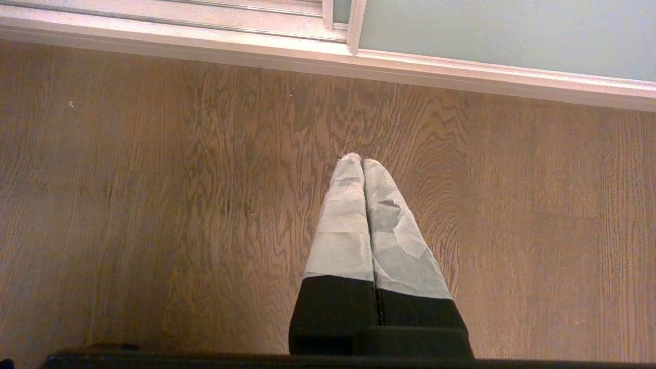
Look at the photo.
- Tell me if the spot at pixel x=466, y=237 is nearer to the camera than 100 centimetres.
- Yes.
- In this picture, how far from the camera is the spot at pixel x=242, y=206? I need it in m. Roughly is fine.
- 0.62 metres.
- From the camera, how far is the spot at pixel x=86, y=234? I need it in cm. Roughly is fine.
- 61 centimetres.
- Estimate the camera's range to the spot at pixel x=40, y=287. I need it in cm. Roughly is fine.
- 59 centimetres.
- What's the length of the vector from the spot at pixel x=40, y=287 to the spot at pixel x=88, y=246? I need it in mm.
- 110 millimetres.
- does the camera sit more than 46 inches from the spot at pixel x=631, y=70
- No.
